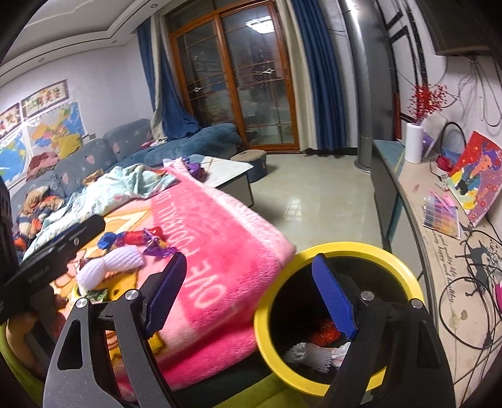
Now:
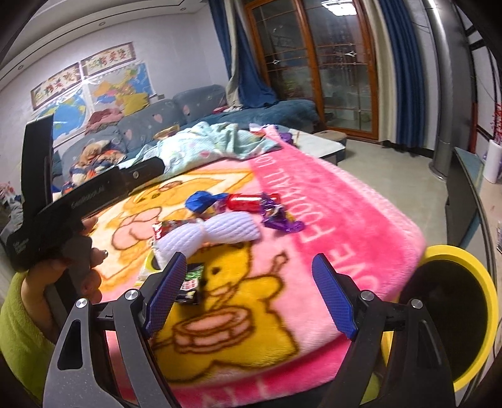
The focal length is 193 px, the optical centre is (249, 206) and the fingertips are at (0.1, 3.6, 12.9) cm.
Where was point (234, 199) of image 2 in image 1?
[129, 236]
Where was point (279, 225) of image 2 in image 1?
[155, 252]
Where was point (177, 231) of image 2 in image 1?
[87, 266]
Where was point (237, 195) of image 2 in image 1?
[131, 232]
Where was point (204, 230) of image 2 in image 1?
[103, 262]
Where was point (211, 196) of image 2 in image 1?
[114, 235]
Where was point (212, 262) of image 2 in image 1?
[114, 286]
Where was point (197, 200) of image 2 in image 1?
[104, 240]
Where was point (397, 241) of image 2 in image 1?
[252, 251]
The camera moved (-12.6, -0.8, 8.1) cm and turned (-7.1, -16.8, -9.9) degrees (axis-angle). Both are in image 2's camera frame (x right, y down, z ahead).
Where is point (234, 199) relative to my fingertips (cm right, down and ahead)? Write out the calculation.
In image 1: (129, 236)
Lens distortion: too large to triangulate
Estimated depth ≈ 34.5 cm
Right of the camera = (x - centre x) * depth / focal length = (234 - 249) * 34.5 / 193 = -2.7 cm
Down from the camera = (y - centre y) * depth / focal length = (199 - 206) * 34.5 / 193 = -1.3 cm
From the fingertips = (right, down, depth) - fingertips = (-2.7, -1.3, 34.5) - (0.1, 3.6, 12.9) = (-2.8, -4.9, 21.6) cm
Between the fingers? no
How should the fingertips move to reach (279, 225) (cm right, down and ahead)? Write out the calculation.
In image 1: (155, 252)
Lens distortion: too large to triangulate
Estimated depth ≈ 28.2 cm
Right of the camera = (x - centre x) * depth / focal length = (279 - 249) * 28.2 / 193 = 4.4 cm
Down from the camera = (y - centre y) * depth / focal length = (225 - 206) * 28.2 / 193 = 2.8 cm
From the fingertips = (right, down, depth) - fingertips = (4.4, 2.8, 28.2) - (0.1, 3.6, 12.9) = (4.3, -0.8, 15.3) cm
Between the fingers? no
